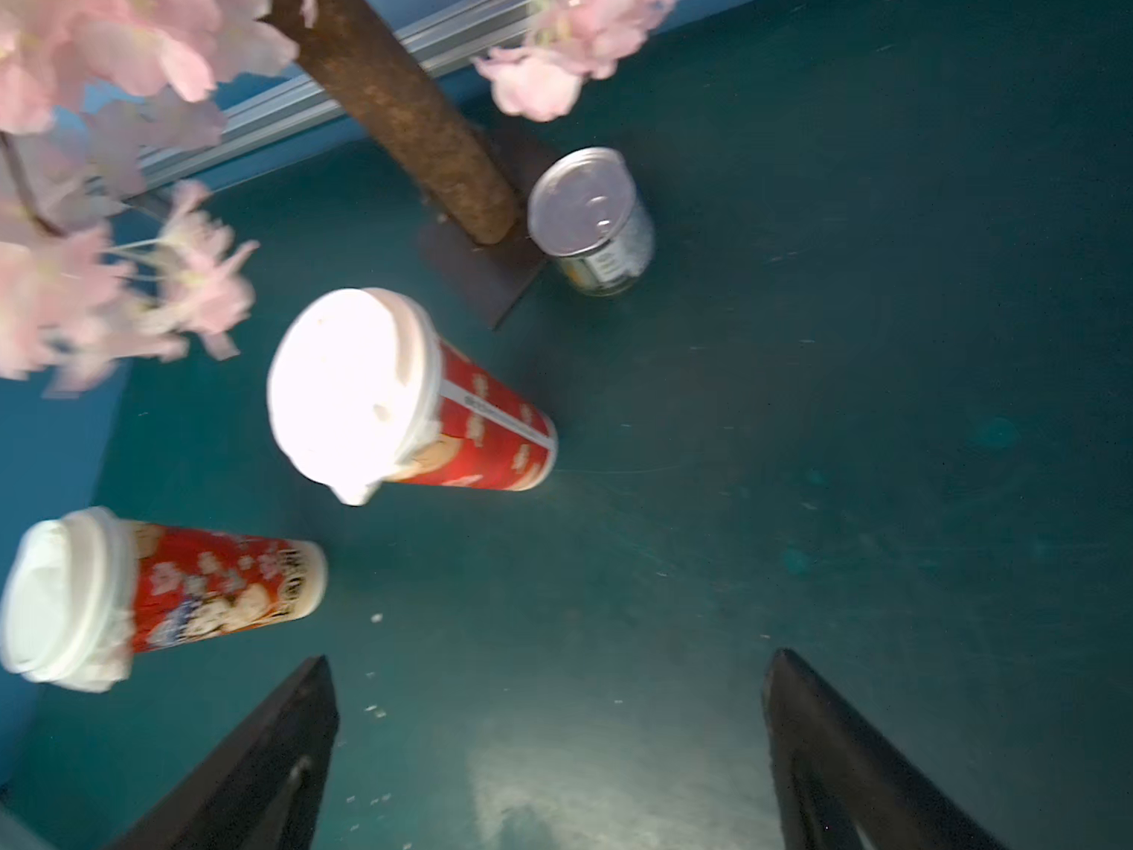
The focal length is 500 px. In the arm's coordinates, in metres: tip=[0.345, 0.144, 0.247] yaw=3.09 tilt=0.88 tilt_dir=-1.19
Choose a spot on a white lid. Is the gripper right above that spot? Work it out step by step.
White lid: at (355, 368)
Spot straight below the gripper: (716, 631)
Offset right in the picture ≈ -0.130 m
Offset up in the picture ≈ 0.112 m
Picture right, in the arm's axes = (cos(yaw), sin(yaw)) = (cos(3.09), sin(3.09)) = (-0.999, 0.052)
Picture up, in the arm's axes = (-sin(yaw), cos(yaw)) = (-0.052, -0.999)
Move = offset right × picture right + offset up × picture up = -0.130 × (-0.999, 0.052) + 0.112 × (-0.052, -0.999) = (0.124, -0.119) m
Goal = tip + move = (0.345, 0.144) + (0.124, -0.119) = (0.469, 0.025) m
Length of the move = √(0.124² + (-0.119)²) = 0.172 m
Lined up (within 0.02 m)? 0.172 ≥ 0.02, so no
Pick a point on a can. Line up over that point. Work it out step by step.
Can: at (589, 222)
Spot straight below the gripper: (716, 631)
Offset right in the picture ≈ -0.048 m
Offset up in the picture ≈ 0.237 m
Picture right, in the arm's axes = (cos(yaw), sin(yaw)) = (cos(3.09), sin(3.09)) = (-0.999, 0.052)
Picture up, in the arm's axes = (-sin(yaw), cos(yaw)) = (-0.052, -0.999)
Move = offset right × picture right + offset up × picture up = -0.048 × (-0.999, 0.052) + 0.237 × (-0.052, -0.999) = (0.036, -0.239) m
Goal = tip + move = (0.345, 0.144) + (0.036, -0.239) = (0.381, -0.095) m
Length of the move = √(0.036² + (-0.239)²) = 0.242 m
Lined up before the move (within 0.02 m)? 0.242 ≥ 0.02, so no
